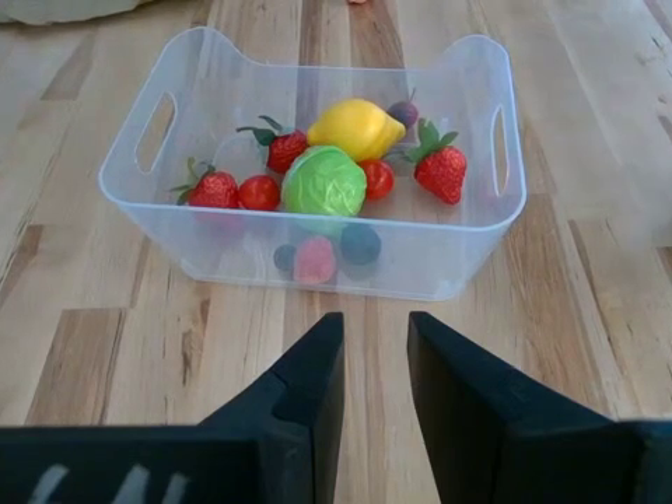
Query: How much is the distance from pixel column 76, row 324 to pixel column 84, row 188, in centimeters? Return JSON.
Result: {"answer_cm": 10.6}
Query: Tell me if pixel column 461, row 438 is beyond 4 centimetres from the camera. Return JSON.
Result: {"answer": true}
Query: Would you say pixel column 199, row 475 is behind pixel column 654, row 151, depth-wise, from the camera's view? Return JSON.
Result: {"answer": false}
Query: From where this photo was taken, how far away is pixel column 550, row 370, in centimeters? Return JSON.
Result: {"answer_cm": 23.7}
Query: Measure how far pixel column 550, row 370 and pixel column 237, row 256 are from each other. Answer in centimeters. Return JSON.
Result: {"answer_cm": 17.5}
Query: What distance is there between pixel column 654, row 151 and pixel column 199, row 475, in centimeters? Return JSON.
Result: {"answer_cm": 37.4}
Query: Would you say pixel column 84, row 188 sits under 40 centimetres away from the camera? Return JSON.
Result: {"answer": true}
